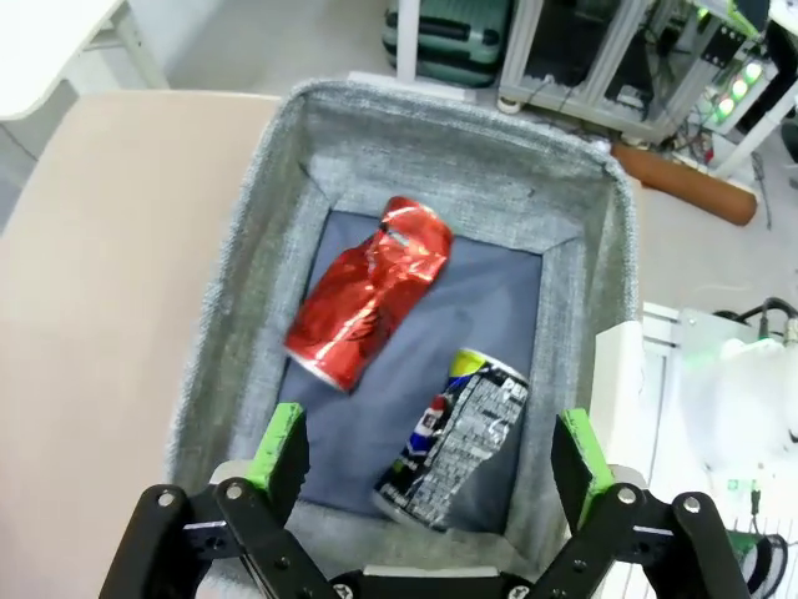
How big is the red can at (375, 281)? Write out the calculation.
True span ≈ 12.3 cm
Opposite edges: (309, 370), (430, 210)
Apparent span = √((430 − 309)² + (370 − 210)²) = 201 px
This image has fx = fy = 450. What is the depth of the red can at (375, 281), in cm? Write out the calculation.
Depth = focal length × true span / apparent span = 450 × 12.3 / 201 = 27.5 cm
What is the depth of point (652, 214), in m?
1.244
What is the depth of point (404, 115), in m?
0.257
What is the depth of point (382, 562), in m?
0.251
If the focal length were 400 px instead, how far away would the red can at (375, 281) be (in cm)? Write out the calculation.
Depth = focal length × true span / apparent span = 400 × 12.3 / 201 = 24.5 cm
